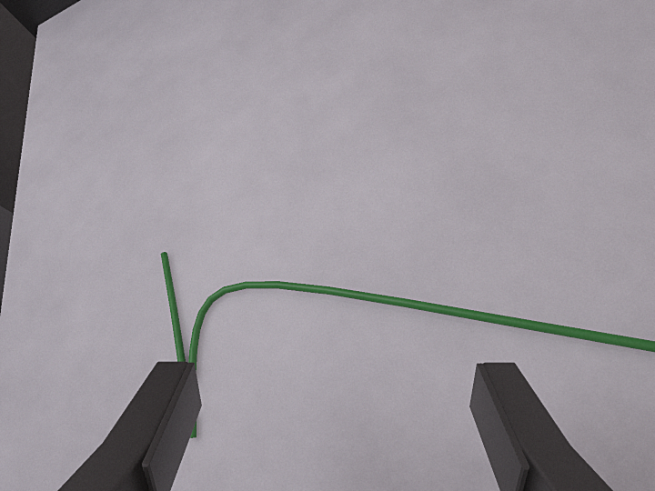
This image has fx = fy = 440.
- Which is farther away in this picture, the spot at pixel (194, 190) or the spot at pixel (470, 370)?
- the spot at pixel (194, 190)
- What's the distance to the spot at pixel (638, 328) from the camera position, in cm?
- ~15 centimeters
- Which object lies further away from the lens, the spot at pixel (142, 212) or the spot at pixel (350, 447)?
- the spot at pixel (142, 212)
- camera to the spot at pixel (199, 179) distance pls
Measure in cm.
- ~26 centimeters
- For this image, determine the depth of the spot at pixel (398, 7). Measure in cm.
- ~27 centimeters
